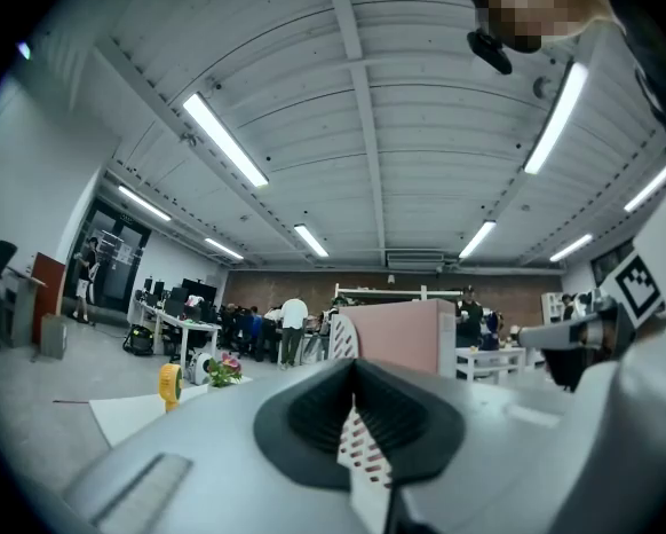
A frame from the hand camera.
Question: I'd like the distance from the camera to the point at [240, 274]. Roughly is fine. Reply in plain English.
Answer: The range from the camera to the point at [240, 274] is 5.2 m.

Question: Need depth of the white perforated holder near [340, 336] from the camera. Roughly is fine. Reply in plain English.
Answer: The camera is separated from the white perforated holder near [340, 336] by 0.4 m.

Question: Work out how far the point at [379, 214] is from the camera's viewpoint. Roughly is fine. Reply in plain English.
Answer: The distance between the lens and the point at [379, 214] is 2.5 m.

